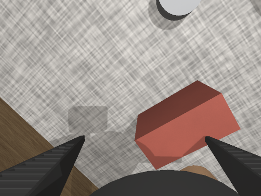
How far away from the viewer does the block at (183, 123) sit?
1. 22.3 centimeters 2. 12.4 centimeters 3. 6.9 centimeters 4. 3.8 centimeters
2
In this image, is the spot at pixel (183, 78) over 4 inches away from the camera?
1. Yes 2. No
1
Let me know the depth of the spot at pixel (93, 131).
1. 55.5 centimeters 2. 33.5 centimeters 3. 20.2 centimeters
3
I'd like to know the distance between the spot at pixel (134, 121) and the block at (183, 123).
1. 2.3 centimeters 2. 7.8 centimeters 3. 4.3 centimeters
2
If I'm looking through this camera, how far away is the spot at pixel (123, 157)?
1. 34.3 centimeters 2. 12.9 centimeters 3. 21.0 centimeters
3
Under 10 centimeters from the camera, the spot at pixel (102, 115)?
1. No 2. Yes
1
